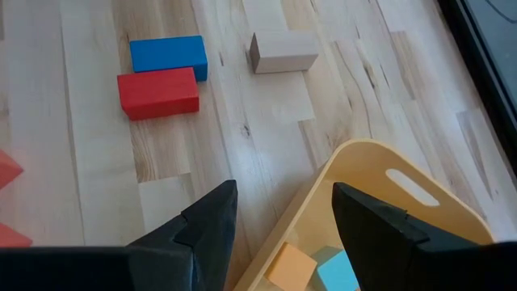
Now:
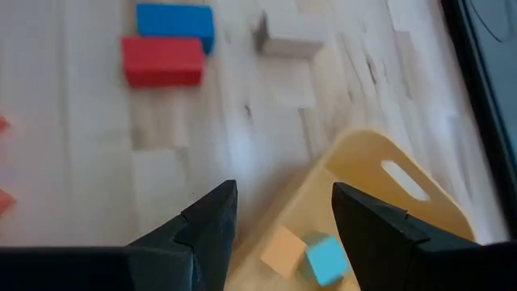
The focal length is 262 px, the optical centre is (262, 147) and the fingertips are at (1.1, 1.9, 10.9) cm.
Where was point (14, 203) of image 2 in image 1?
[31, 242]
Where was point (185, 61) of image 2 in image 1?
[180, 90]
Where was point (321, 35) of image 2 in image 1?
[314, 47]
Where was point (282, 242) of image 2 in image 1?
[290, 260]
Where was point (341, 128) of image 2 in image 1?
[343, 137]
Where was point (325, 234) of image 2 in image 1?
[336, 250]
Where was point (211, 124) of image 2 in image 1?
[211, 147]
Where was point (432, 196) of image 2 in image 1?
[441, 201]
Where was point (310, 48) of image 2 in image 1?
[304, 61]
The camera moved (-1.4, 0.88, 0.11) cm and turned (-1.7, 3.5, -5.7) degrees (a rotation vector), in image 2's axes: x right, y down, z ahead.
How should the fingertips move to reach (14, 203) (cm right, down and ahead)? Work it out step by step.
In image 1: (31, 242)
Lens distortion: small
With the camera's turn undone = (31, 242) rotated by (1.7, -3.5, 5.7) degrees = (-5, 213)
Disparity in x = -5 - 14 = -19 px
Pixels from centre = -5 - 262 = -267 px
Depth = (focal length · move right - pixels from centre · move ahead) / disparity = (262 · (-1.4) - (-267) · 0.11) / (-19) = (-366.8 - (-29.37)) / (-19) = -337.43 / (-19) = 17.8 cm
Right of the camera ≈ -17.1 cm
Down from the camera ≈ 3.9 cm
From the fingertips = (right, down, depth) - fingertips = (-17.1, 3.9, 17.8) - (1.1, 1.9, 10.9) = (-18.2, 2.0, 6.9) cm
Would the fingertips close on that exact spot? no
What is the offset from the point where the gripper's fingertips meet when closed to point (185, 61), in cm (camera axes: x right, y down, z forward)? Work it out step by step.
In image 1: (180, 90)
Lens distortion: small
With the camera's turn undone = (180, 90) rotated by (1.7, -3.5, 5.7) degrees = (168, 72)
Disparity in x = 168 - 185 = -17 px
Pixels from centre = 168 - 262 = -94 px
Depth = (focal length · move right - pixels from centre · move ahead) / disparity = (262 · (-1.4) - (-94) · 0.11) / (-17) = (-366.8 - (-10.34)) / (-17) = -356.46 / (-17) = 21.0 cm
Right of the camera = (x - centre x) · depth / focal length = (185 - 262) · 21.0 / 262 = -6.2 cm
Down from the camera = (y - centre y) · depth / focal length = (61 - 147) · 21.0 / 262 = -6.9 cm
From the fingertips = (right, down, depth) - fingertips = (-6.2, -6.9, 21.0) - (1.1, 1.9, 10.9) = (-7.3, -8.8, 10.1) cm
Would the fingertips close on that exact spot? no
